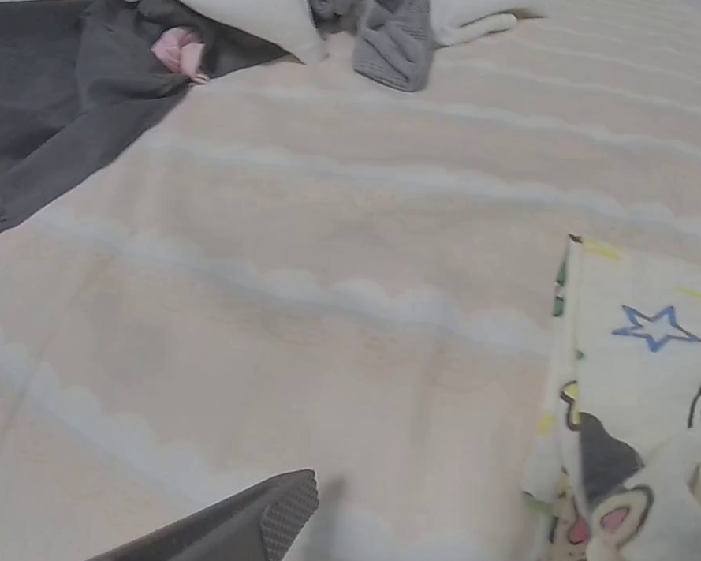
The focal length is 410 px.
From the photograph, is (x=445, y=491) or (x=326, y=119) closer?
(x=445, y=491)

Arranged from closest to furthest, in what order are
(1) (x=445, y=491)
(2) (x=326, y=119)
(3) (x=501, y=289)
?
(1) (x=445, y=491) → (3) (x=501, y=289) → (2) (x=326, y=119)

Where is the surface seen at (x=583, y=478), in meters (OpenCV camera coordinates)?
(0.054, 0.051, 0.084)

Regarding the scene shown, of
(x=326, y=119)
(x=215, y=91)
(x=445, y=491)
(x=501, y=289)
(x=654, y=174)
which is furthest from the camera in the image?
(x=215, y=91)

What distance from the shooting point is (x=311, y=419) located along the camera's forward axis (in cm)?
12.8

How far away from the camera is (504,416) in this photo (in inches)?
4.51

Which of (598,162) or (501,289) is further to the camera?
(598,162)

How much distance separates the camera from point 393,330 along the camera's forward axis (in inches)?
5.64

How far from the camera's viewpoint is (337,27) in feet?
1.228

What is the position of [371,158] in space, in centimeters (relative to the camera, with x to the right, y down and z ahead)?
(0.9, -6.3, 21.5)

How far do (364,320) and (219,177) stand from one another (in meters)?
0.130

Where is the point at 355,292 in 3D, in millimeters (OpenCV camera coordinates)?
(2, 4, 158)

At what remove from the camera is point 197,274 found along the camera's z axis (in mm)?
180

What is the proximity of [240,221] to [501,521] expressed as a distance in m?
0.165

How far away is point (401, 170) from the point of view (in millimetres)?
204

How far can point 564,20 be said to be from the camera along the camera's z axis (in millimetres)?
365

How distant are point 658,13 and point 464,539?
2.268 feet

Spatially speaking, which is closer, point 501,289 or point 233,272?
point 501,289

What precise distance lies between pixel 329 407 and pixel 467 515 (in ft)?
0.173

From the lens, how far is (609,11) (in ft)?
1.327

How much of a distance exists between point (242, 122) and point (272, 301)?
0.508 feet

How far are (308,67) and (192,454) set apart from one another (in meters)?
0.291

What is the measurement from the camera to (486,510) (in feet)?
0.325
